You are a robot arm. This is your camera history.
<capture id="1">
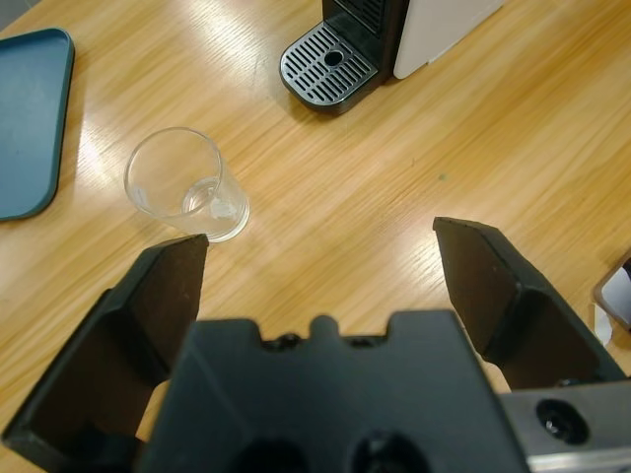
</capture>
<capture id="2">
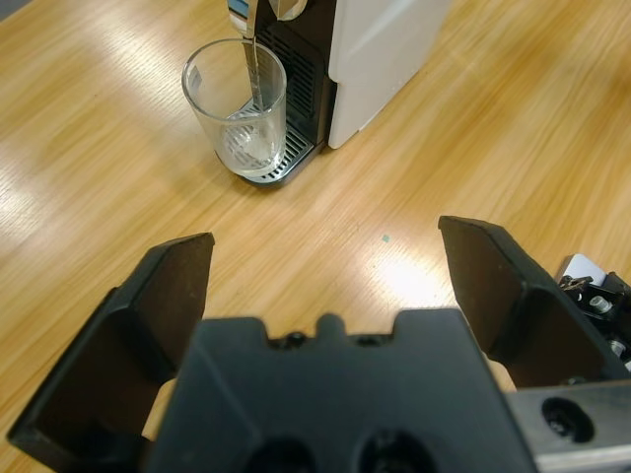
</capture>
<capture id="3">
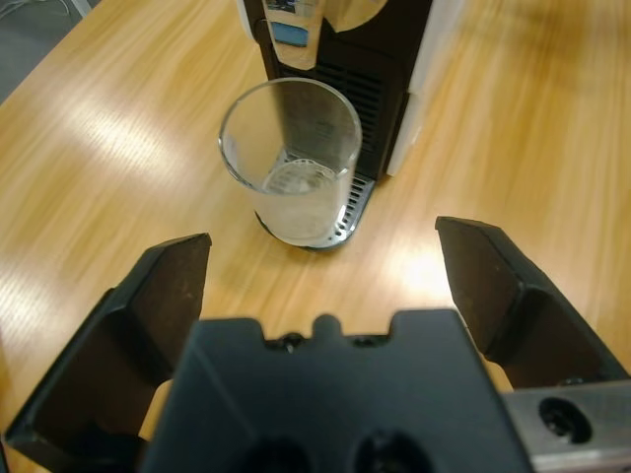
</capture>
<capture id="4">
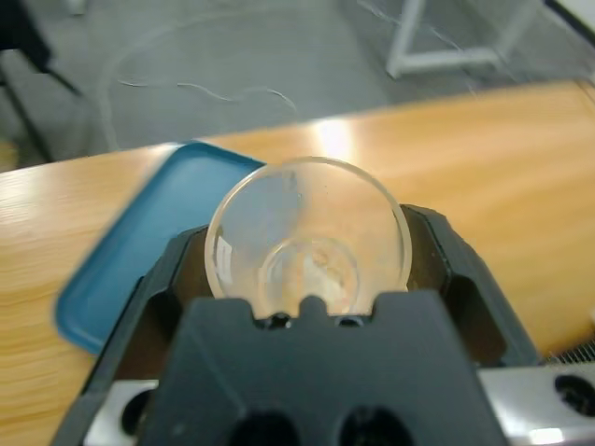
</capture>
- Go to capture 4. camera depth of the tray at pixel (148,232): 29.1 cm.
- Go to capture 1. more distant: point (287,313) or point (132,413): Point (287,313).
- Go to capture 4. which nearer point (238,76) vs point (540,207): Point (540,207).
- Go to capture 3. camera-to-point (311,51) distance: 12.7 cm.
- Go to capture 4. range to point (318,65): 169.3 cm.
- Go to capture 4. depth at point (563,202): 32.7 cm.
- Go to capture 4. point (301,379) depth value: 4.3 cm.
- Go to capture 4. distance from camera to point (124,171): 33.0 cm.
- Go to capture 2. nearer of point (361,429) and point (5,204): Point (361,429).
